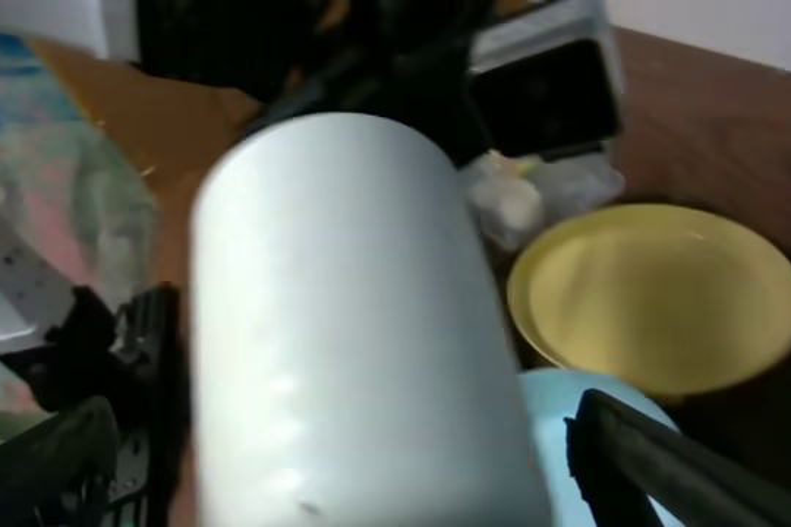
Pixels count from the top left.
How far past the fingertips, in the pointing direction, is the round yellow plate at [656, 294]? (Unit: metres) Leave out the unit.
0.254
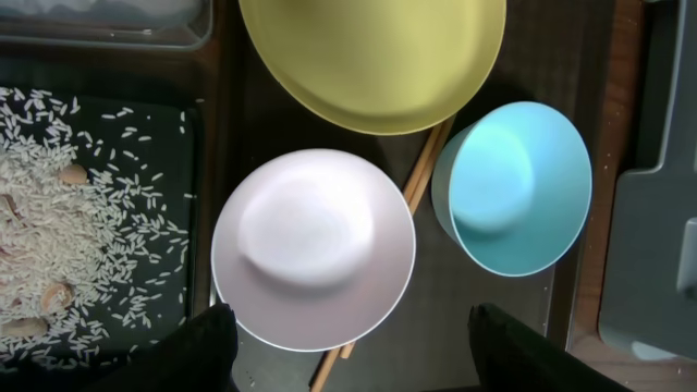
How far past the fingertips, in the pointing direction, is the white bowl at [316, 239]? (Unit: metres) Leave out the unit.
0.141
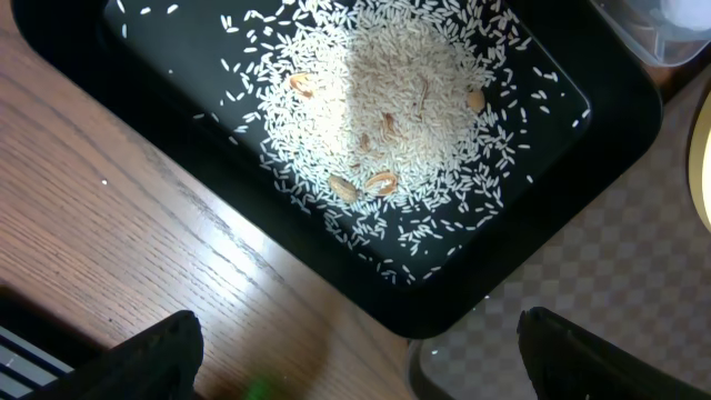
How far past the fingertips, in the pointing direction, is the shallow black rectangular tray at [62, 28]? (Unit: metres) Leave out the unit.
0.128
